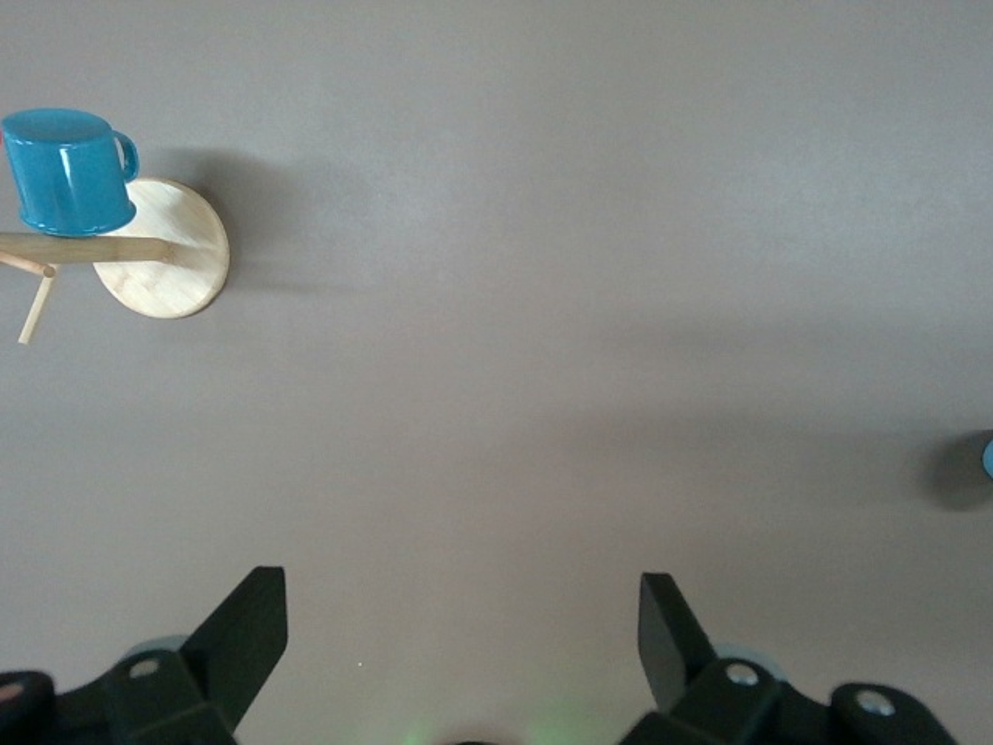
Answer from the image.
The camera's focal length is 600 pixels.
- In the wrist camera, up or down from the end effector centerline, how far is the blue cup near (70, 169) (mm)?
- 186 millimeters up
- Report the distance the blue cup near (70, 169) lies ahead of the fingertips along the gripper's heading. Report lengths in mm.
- 269 millimeters
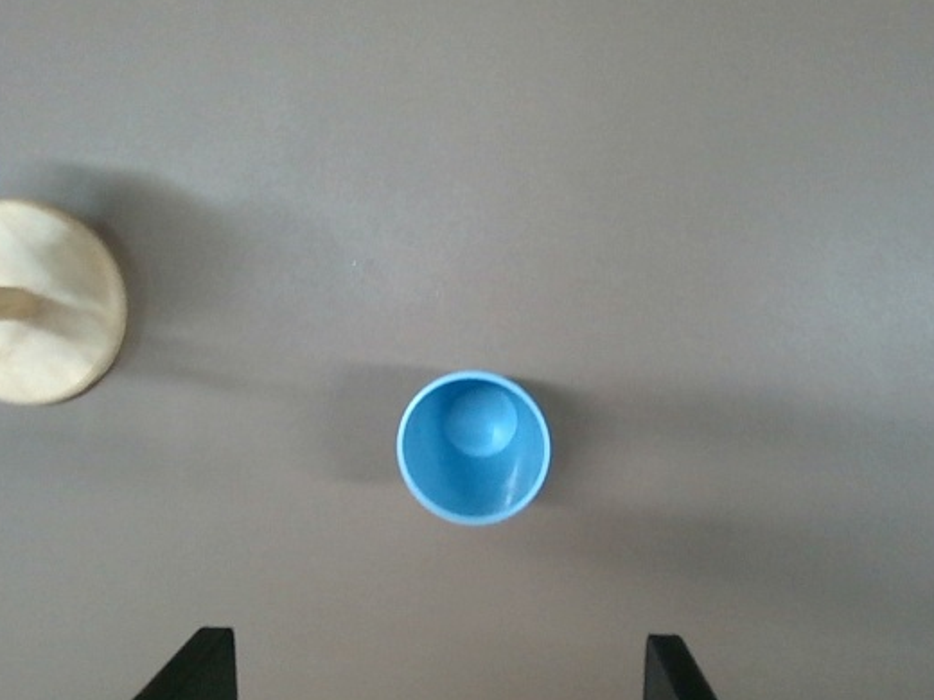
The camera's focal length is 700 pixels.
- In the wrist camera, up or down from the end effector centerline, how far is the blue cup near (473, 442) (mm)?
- 15 millimeters up
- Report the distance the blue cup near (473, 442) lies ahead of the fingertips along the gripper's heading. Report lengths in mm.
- 298 millimeters
